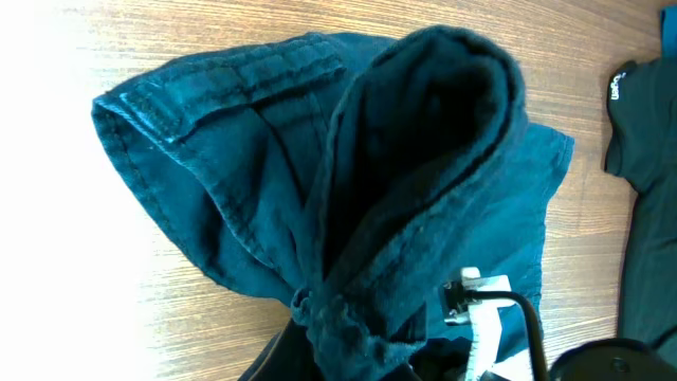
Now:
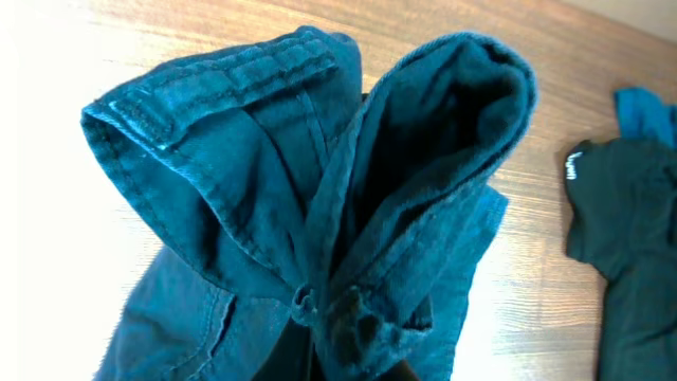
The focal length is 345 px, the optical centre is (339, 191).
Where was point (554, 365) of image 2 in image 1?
[588, 266]
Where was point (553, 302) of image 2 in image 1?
[591, 212]
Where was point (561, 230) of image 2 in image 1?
[601, 148]
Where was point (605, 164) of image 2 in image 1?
[647, 84]
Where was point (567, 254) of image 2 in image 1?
[605, 170]
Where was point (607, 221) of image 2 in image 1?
[644, 138]
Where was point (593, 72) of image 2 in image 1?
out of view
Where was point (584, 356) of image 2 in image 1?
[613, 258]
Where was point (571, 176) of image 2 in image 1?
[615, 96]
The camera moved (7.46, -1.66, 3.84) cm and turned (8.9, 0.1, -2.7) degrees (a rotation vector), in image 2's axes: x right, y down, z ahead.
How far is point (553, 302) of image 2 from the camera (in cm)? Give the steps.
Match in image 1: (591, 212)
Lens distortion: small
With the camera's turn undone = (591, 212) rotated by (-8.9, -0.1, 2.7) degrees = (594, 279)
Disparity in x = 594 - 553 = 41 px
Pixels from centre = 594 - 339 = 255 px
Depth = (focal length × move right - pixels from centre × move ahead) / disparity = (345 × 7.46 - 255 × 3.84) / 41 = (2573.7 - 979.2) / 41 = 1594.5 / 41 = 38.9 cm
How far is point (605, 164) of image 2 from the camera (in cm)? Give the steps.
Match in image 1: (647, 84)
Lens distortion: small
With the camera's turn undone = (647, 84) rotated by (-8.9, -0.1, 2.7) degrees = (640, 154)
Disparity in x = 640 - 605 = 35 px
Pixels from centre = 640 - 339 = 301 px
Depth = (focal length × move right - pixels from centre × move ahead) / disparity = (345 × 7.46 - 301 × 3.84) / 35 = (2573.7 - 1155.84) / 35 = 1417.86 / 35 = 40.5 cm
